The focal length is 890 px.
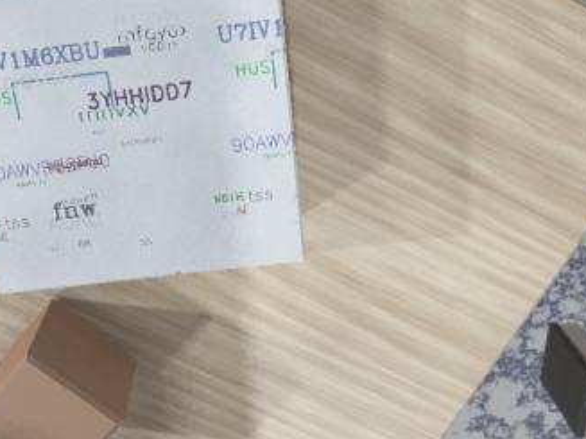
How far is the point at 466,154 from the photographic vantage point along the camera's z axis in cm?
26.9

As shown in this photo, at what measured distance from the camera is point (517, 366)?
1.08 metres

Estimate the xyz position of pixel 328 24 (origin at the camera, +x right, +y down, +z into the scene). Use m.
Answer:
(0.010, -0.054, 0.254)

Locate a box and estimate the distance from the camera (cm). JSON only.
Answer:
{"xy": [126, 120], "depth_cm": 22.4}

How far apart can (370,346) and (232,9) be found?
12.2 cm

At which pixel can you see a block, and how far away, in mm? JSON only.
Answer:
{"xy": [54, 395], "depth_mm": 244}

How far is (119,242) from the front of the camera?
0.23 m

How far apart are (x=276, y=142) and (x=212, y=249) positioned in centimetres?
3.3

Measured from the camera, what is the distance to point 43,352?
247 millimetres

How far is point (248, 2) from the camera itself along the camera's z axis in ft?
0.71

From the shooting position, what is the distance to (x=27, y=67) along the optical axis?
0.715 ft

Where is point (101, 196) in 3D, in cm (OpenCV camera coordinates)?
(-4.9, -0.6, 22.9)

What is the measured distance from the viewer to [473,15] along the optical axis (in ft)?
0.84

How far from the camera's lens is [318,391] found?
29.3 cm
